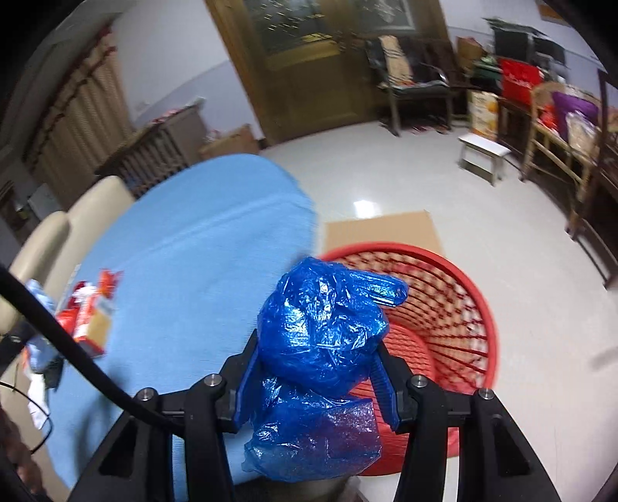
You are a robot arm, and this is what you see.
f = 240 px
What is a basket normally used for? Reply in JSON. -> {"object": "basket", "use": "holding or carrying things"}
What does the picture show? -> A gripper holds a crumpled plastic bag above a basket in a room with a cloth-covered table.
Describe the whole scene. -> A black gripper holds a shiny crumpled bag in an indoor room with a pale, glossy floor. A covered table with cream seats beside it is on the left, and an open lattice basket is in front. Chairs, a small stool and various bags stand near a brown door at the back.
What's the camera depth reading for the blue plastic bag at (x=323, y=336)? No need to be exact. -> 9 cm
How far away from the viewer does the red basket at (x=460, y=309) sit? No need to be exact. -> 22 cm
